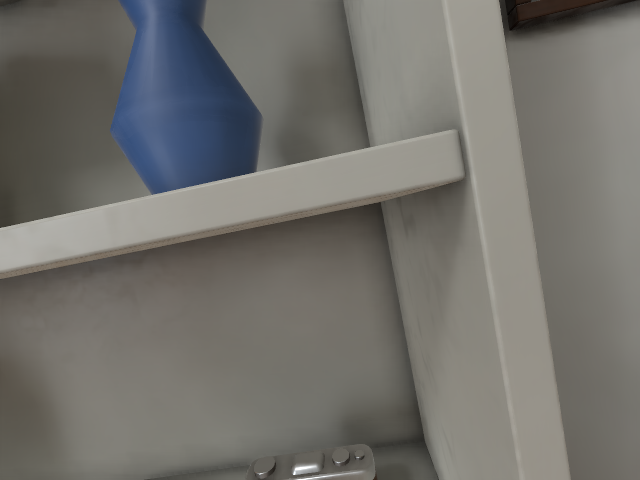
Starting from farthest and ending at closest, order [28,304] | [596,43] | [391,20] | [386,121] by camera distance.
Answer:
[28,304]
[596,43]
[386,121]
[391,20]

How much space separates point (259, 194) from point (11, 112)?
49.8cm

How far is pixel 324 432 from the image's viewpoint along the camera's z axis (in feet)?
1.379

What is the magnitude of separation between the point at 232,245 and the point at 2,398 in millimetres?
411

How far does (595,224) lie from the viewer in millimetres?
394

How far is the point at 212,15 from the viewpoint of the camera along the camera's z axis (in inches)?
15.04

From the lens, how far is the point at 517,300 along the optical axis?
121 millimetres

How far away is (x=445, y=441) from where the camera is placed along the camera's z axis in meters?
0.272

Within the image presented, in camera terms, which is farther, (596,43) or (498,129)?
(596,43)

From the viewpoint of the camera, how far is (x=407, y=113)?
189mm

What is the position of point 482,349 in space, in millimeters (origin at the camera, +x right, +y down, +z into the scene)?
(74, 50, 142)

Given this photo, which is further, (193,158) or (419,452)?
(419,452)

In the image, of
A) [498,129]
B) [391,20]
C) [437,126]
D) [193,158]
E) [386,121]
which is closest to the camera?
[498,129]

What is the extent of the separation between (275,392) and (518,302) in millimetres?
376

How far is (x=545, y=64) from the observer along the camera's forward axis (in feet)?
1.250

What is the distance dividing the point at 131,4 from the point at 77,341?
0.423 metres

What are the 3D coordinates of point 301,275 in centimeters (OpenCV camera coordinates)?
(-2.4, 4.6, 40.3)

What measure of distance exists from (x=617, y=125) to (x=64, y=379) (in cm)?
80.3

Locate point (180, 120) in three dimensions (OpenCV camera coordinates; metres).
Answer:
(-0.094, -0.081, 0.210)

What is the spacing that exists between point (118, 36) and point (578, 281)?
66.4 cm

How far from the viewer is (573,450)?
42.1 cm

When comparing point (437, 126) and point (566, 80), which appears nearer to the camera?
point (437, 126)

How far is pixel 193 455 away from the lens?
1.431 feet
